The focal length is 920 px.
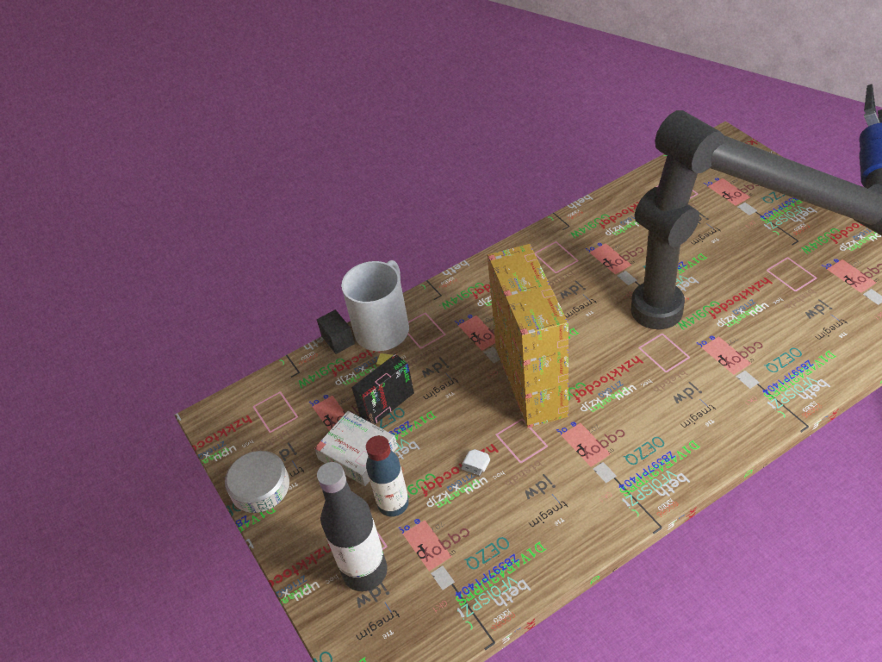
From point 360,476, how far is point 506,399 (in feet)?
0.814

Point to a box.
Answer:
(530, 334)

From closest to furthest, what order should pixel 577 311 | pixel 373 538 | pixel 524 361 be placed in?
pixel 373 538
pixel 524 361
pixel 577 311

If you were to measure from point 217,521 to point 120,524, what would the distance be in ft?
0.804

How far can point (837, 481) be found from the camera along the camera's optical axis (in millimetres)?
2119

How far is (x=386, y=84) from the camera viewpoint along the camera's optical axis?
3395 mm

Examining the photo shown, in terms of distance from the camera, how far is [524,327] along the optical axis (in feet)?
3.861

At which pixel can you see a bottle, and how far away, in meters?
(350, 531), 1.074 meters

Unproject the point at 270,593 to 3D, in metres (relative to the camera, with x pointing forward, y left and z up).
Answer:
(2.082, 0.387, -0.594)

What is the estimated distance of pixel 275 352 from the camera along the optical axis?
2567 millimetres

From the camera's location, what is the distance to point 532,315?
3.902 ft

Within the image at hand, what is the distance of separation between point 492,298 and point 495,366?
0.124 meters

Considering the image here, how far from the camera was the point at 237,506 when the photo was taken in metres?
1.275

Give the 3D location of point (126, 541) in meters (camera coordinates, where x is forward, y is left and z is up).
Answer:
(2.212, 0.757, -0.507)

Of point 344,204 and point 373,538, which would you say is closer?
point 373,538

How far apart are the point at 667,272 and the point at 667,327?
4.07 inches

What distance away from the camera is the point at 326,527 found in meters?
1.082

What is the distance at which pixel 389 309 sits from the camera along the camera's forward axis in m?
1.389

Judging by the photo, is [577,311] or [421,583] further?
[577,311]
